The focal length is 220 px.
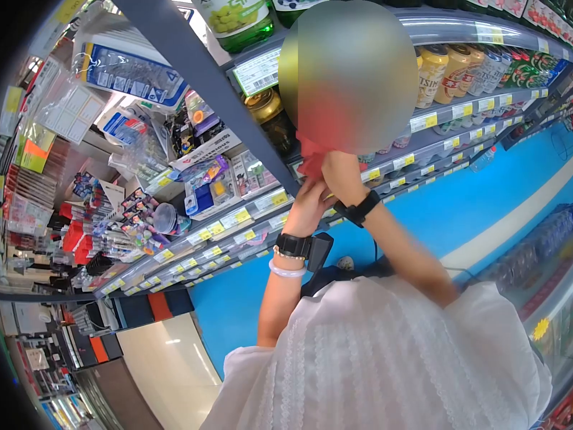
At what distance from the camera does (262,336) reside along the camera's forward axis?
1.234 feet

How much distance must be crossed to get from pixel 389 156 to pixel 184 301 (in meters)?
1.778

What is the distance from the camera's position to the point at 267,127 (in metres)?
0.340

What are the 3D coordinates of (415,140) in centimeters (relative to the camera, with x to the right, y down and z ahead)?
(42.6, -25.8, 61.9)

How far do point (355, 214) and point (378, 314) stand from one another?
17.1 cm

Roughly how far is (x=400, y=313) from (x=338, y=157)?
23.7 centimetres

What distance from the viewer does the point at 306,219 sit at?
378 mm

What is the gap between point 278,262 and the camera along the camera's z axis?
0.388 m

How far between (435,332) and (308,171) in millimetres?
328

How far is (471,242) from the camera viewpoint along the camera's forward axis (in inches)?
69.19

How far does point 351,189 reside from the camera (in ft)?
1.109

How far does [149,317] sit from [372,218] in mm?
1495

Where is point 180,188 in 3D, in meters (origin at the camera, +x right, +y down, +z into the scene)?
(-0.321, -0.081, 0.604)

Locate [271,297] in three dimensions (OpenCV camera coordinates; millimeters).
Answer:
(-30, 152, 387)

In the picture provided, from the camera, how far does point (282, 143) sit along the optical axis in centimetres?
41.4

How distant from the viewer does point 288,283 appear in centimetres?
39.1

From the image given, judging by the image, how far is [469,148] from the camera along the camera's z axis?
857 mm
